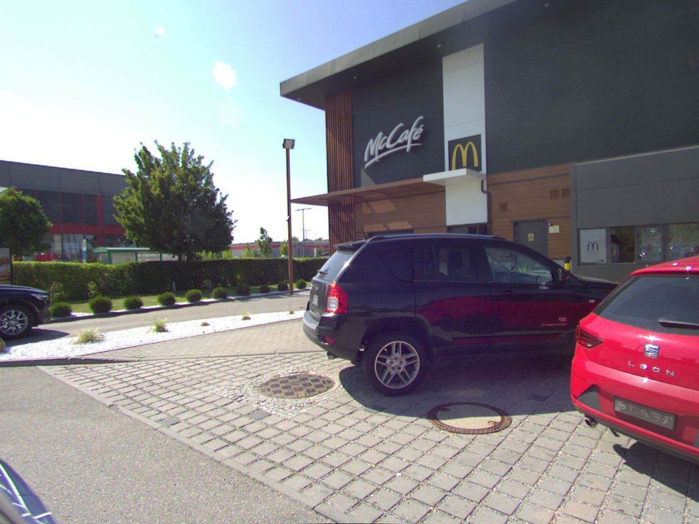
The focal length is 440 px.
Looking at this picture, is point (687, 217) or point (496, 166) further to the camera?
point (496, 166)

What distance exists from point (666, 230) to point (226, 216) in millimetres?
16819

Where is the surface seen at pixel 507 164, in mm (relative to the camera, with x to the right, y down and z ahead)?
(5476, -3279, 14992)

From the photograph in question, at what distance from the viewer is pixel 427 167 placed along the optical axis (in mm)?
17083

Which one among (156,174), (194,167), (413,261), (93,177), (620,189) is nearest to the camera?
(413,261)

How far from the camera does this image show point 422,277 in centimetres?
459

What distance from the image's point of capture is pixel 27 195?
152 ft

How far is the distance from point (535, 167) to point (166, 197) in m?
14.4

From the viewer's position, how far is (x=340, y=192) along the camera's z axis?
20084mm

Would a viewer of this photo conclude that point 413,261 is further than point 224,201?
No

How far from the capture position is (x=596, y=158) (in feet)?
43.3

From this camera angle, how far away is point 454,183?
53.4ft

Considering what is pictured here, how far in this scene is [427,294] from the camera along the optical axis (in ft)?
14.3

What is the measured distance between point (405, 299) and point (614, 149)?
1168 centimetres

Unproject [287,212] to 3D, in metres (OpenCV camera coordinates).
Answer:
(-2.42, -1.90, 17.07)

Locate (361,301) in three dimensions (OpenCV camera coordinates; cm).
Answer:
(12, 39, 443)

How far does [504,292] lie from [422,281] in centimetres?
89

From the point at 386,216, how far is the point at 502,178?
5045 mm

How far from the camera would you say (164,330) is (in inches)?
340

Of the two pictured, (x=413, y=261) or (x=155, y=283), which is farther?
(x=155, y=283)

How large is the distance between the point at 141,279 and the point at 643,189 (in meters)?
18.2

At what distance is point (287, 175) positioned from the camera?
1708 centimetres

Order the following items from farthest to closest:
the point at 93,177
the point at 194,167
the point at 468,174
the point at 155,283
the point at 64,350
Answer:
the point at 93,177 → the point at 194,167 → the point at 155,283 → the point at 468,174 → the point at 64,350
